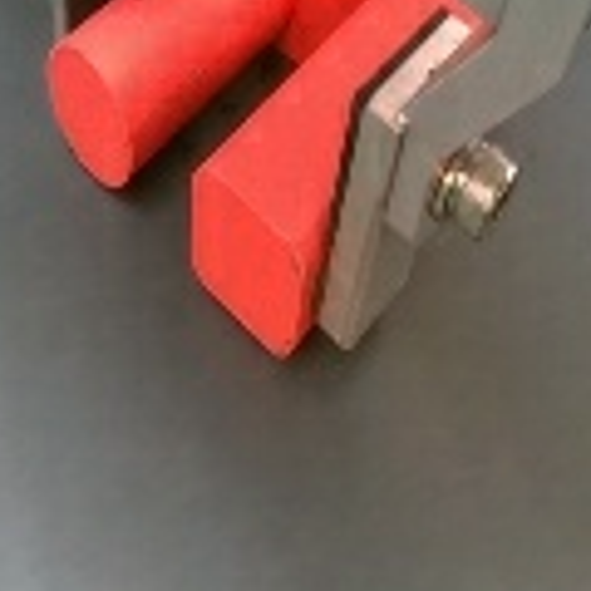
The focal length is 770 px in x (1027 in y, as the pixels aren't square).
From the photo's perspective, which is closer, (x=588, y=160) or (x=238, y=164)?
(x=238, y=164)

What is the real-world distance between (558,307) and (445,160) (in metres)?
0.053

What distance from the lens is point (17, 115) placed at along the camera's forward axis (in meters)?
0.160

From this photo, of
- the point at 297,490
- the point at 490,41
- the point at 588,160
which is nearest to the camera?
the point at 490,41

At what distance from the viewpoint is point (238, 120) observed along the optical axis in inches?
6.62

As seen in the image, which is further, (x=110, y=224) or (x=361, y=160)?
(x=110, y=224)

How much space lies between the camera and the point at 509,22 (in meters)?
0.103

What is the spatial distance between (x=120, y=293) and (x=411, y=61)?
61 millimetres

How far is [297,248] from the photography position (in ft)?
0.420

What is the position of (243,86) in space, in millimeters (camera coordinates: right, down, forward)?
(-12, -35, 172)

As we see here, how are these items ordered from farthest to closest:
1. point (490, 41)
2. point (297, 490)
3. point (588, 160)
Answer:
point (588, 160)
point (297, 490)
point (490, 41)

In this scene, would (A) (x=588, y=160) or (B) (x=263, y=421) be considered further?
(A) (x=588, y=160)

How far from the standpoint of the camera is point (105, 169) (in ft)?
0.488

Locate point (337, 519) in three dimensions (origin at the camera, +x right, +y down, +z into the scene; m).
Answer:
(0.006, 0.028, 0.129)

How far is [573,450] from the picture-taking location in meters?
0.141

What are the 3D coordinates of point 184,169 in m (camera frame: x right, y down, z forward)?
(-0.023, -0.019, 0.159)

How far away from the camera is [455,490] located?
0.135 metres

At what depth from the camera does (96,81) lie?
0.144 m

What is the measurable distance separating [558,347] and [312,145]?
54 millimetres

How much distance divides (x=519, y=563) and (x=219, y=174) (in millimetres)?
68

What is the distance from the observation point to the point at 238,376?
13.8 cm

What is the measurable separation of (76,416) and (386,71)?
66mm
